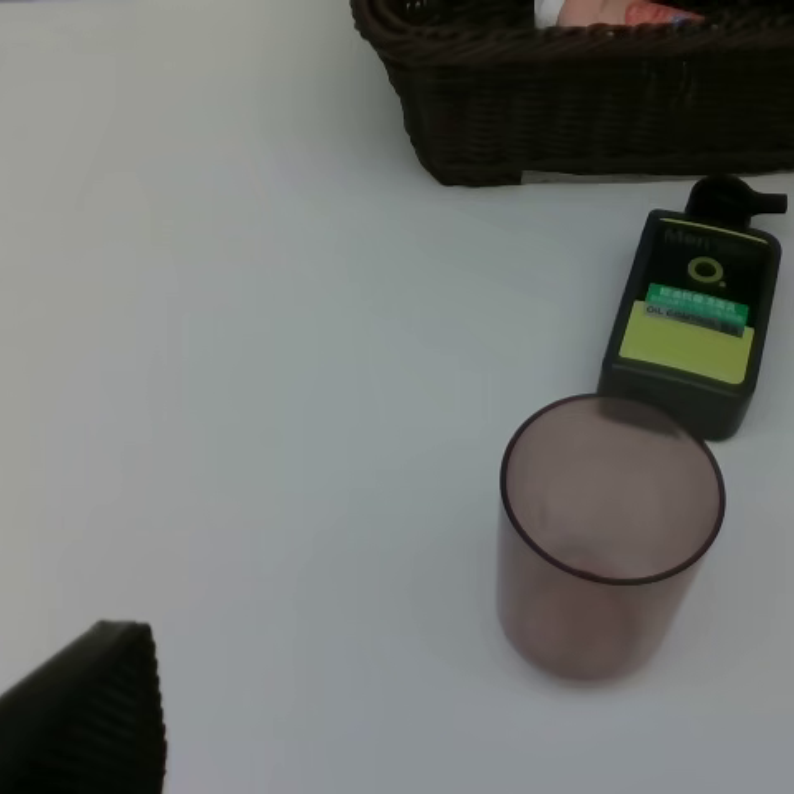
To aim at the dark basket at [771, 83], where should the TCP go, across and up or down?
Answer:
0.147 metres to the right, 0.027 metres up
how much do we shift the wrist sideways to center the fingers on the cup
Answer:
0.052 metres to the right
Is the dark basket still farther away than 0.2 metres along the line the tool tip is pointing? Reply YES or NO.
Answer:
YES
Range to the cup?
Answer:
roughly 0.361 metres
